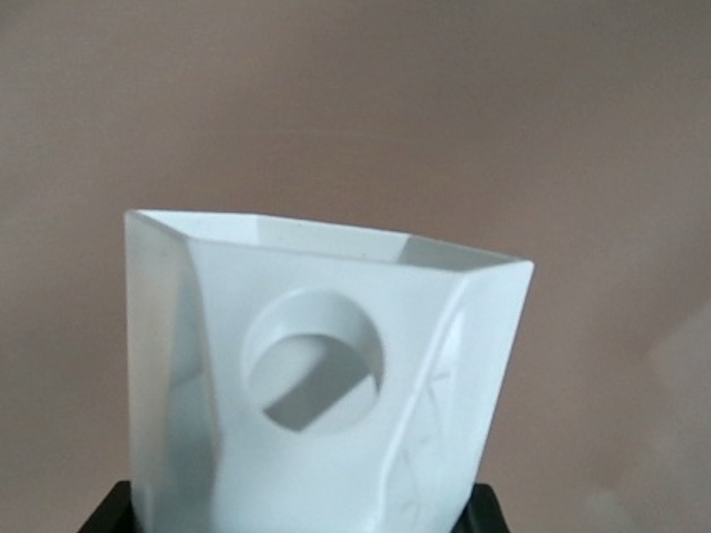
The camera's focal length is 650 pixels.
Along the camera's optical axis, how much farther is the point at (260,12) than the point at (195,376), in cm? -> 27.0 cm
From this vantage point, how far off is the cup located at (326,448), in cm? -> 10.8 cm
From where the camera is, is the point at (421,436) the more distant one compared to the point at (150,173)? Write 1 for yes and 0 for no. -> 0
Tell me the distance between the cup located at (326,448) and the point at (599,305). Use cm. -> 47.4 cm
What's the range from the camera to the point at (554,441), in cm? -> 57.2 cm
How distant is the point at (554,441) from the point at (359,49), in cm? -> 37.6 cm
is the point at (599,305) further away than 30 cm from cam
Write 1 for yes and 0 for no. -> 1
